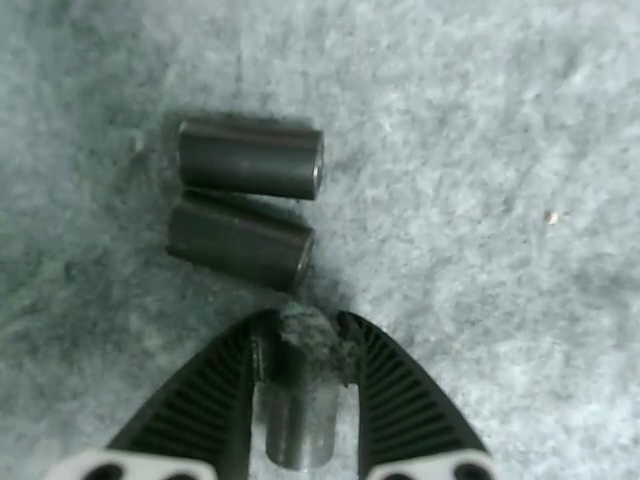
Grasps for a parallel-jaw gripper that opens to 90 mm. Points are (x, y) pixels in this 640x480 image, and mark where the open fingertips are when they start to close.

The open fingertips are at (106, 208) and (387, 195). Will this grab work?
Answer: Yes

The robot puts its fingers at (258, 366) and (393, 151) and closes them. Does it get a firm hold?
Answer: No

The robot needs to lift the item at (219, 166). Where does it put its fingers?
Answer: [[136, 190], [362, 220]]

